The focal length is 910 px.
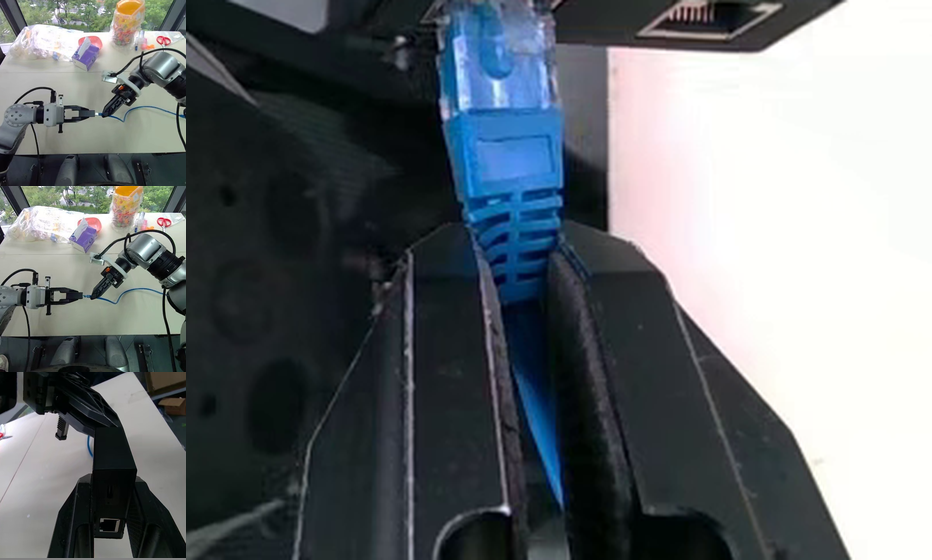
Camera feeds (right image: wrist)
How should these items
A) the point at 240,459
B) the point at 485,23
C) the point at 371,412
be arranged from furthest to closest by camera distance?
the point at 240,459, the point at 485,23, the point at 371,412

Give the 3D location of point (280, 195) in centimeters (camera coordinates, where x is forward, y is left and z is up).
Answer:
(27.6, 8.7, 2.6)

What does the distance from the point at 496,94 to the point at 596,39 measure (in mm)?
20

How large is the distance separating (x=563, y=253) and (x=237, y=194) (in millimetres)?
195

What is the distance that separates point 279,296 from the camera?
0.883 feet

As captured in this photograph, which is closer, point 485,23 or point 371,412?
point 371,412

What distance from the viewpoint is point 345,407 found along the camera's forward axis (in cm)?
7.0

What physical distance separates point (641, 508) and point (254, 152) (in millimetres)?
235

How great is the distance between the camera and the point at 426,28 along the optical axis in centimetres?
9.2

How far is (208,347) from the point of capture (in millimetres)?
246

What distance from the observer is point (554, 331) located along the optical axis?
8.9 cm

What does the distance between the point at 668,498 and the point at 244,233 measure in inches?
8.82

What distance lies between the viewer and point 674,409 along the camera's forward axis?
69mm

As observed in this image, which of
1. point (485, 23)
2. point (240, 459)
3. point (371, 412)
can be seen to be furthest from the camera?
point (240, 459)

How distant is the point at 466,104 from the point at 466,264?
1.6 cm

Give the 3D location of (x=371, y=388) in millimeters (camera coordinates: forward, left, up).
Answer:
(70, 15, -8)

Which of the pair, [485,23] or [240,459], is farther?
[240,459]

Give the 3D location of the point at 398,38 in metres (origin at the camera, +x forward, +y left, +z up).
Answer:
(0.094, 0.017, 0.026)

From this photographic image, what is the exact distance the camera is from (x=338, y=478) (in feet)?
0.21

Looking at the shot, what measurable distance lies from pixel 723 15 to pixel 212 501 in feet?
0.67

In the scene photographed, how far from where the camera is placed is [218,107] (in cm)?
26.2

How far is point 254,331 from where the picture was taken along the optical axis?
260mm
